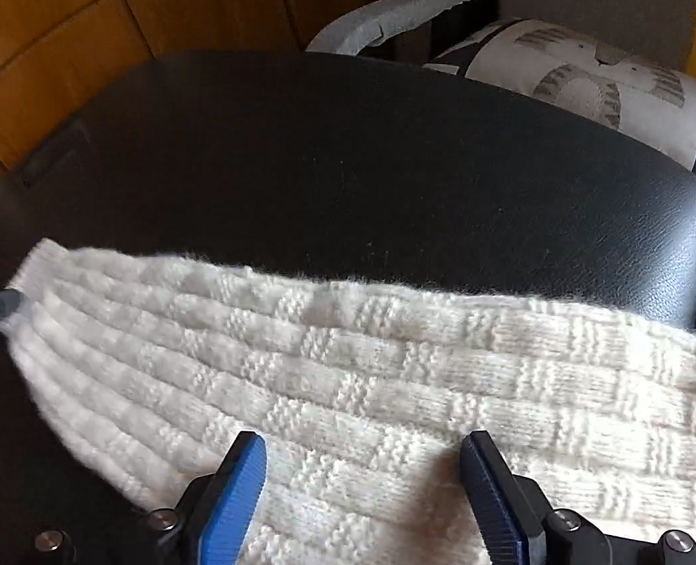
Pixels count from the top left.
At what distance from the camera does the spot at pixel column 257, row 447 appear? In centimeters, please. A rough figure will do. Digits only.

11

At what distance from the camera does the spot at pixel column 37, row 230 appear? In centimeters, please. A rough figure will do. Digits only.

33

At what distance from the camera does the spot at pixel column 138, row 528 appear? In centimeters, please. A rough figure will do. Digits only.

7

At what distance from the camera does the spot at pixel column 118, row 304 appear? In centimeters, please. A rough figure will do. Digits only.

22

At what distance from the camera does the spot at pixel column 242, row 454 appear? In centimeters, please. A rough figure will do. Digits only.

11

